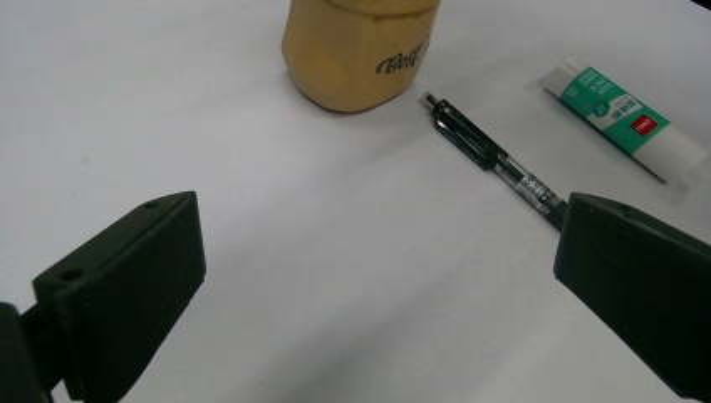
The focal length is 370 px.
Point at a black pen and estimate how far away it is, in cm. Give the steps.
Position in the image: (458, 130)
Edges: (484, 170), (502, 150)
Size in the image = sqrt((502 - 484)^2 + (170 - 150)^2) = 27 px
Actual size: about 1.4 cm
Depth = focal length * actual size / size in the image = 370 * 1.4 / 27 = 19.2 cm
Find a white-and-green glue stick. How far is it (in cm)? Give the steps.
Position in the image: (633, 126)
Edges: (555, 69), (690, 169)
Size in the image = sqrt((690 - 555)^2 + (169 - 69)^2) = 168 px
Actual size: about 9.6 cm
Depth = focal length * actual size / size in the image = 370 * 9.6 / 168 = 21.1 cm
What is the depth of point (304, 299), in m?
0.147
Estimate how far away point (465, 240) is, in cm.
17.5
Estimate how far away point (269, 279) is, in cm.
15.0
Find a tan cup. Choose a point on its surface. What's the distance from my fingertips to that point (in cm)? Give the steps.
Where the fingertips would meet: at (386, 225), depth: about 11.4 cm
Tan cup: at (356, 41), depth: about 17.1 cm
Ahead = object depth - fingertip depth = 17.1 - 11.4 = 5.7 cm
Right of the fingertips: about -0.9 cm
Down from the fingertips: about -8.3 cm
Total distance = sqrt(ahead^2 + right^2 + down^2) = sqrt(5.7^2 + (-0.9)^2 + (-8.3)^2) = 10.1 cm
